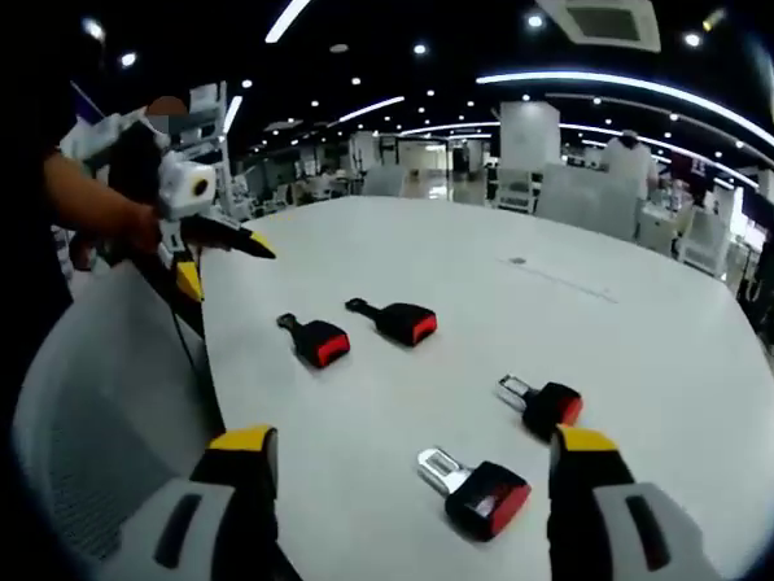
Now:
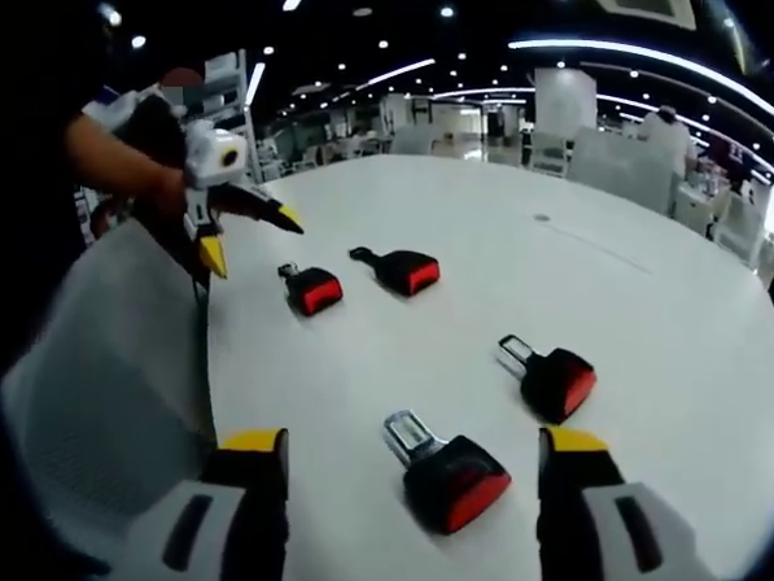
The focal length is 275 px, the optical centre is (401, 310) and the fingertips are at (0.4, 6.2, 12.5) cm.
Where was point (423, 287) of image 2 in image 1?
[423, 337]
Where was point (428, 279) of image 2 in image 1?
[428, 330]
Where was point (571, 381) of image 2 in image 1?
[563, 409]
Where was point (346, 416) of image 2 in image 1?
[376, 456]
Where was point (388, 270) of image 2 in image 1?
[391, 323]
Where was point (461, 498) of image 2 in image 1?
[496, 509]
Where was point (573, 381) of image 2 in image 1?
[565, 409]
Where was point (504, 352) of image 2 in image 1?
[505, 390]
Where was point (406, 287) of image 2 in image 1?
[409, 338]
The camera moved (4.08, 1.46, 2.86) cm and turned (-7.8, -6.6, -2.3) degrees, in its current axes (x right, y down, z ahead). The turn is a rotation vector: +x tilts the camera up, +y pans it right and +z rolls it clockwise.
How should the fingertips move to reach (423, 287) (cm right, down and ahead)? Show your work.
Same point in image 1: (423, 337)
Lens distortion: small
Without the rotation = (423, 337) rotated by (7.8, 6.6, 2.3) degrees = (455, 301)
Shift in x = 455 - 423 = 32 px
Pixels from centre = 455 - 401 = 54 px
Depth = (focal length * move right - pixels from centre * move ahead) / shift = (275 * 4.08 - 54 * 2.86) / 32 = (1122 - 154.44) / 32 = 967.56 / 32 = 30.2 cm
Right of the camera = (x - centre x) * depth / focal length = (423 - 401) * 30.2 / 275 = 2.4 cm
Down from the camera = (y - centre y) * depth / focal length = (287 - 310) * 30.2 / 275 = -2.5 cm
Offset = (right, down, depth) - fingertips = (2.4, -2.5, 30.2) - (0.4, 6.2, 12.5) = (2.0, -8.7, 17.7) cm
If I closed now, would that point be between the fingertips? no
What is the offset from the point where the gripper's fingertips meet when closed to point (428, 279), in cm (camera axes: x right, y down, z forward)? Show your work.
Same point in image 1: (428, 330)
Lens distortion: small
Without the rotation = (428, 330) rotated by (7.8, 6.6, 2.3) degrees = (460, 294)
Shift in x = 460 - 428 = 32 px
Pixels from centre = 460 - 401 = 59 px
Depth = (focal length * move right - pixels from centre * move ahead) / shift = (275 * 4.08 - 59 * 2.86) / 32 = (1122 - 168.74) / 32 = 953.26 / 32 = 29.8 cm
Right of the camera = (x - centre x) * depth / focal length = (428 - 401) * 29.8 / 275 = 2.9 cm
Down from the camera = (y - centre y) * depth / focal length = (279 - 310) * 29.8 / 275 = -3.4 cm
Offset = (right, down, depth) - fingertips = (2.9, -3.4, 29.8) - (0.4, 6.2, 12.5) = (2.5, -9.6, 17.3) cm
If I closed now, would that point be between the fingertips? no
